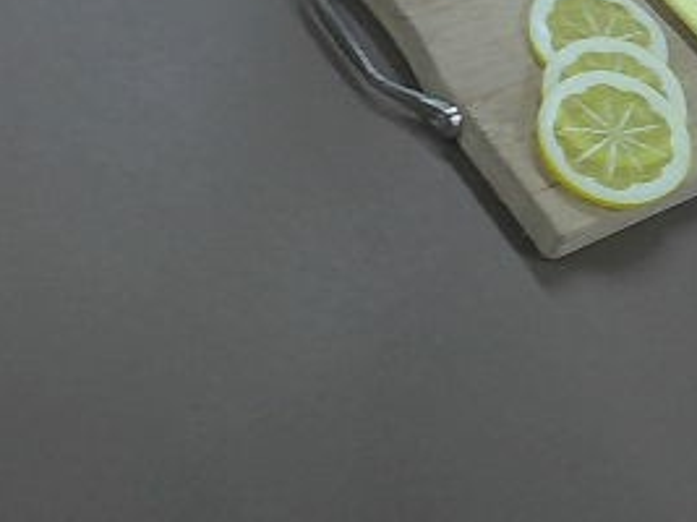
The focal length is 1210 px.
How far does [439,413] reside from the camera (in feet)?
1.251

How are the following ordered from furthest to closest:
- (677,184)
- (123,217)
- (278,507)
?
(677,184), (123,217), (278,507)

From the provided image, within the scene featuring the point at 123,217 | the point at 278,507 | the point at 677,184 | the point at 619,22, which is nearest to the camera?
the point at 278,507

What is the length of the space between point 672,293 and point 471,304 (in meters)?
0.076

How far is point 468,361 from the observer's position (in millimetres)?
394

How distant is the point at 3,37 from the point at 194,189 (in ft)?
0.298

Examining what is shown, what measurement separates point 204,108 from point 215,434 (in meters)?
0.127

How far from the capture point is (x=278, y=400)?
374 mm

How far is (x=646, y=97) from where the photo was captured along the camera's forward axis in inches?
17.39

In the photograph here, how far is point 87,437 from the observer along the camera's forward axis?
0.357m

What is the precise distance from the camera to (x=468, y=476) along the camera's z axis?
37.1 cm

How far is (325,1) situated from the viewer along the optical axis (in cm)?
46.7

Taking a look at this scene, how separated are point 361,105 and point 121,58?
88mm

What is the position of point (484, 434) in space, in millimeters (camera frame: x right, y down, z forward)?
(43, 55, 380)

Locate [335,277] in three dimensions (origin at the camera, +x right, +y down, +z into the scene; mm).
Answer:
(-4, 6, 403)

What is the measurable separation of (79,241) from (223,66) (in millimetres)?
93

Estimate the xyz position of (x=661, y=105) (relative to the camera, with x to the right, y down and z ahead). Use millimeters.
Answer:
(116, -58, 443)

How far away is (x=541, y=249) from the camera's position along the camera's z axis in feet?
1.375

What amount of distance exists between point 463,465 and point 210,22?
0.196 m

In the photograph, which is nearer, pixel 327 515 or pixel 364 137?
pixel 327 515

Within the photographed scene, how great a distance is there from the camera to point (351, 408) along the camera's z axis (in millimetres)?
376

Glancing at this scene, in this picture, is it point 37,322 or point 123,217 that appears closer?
point 37,322
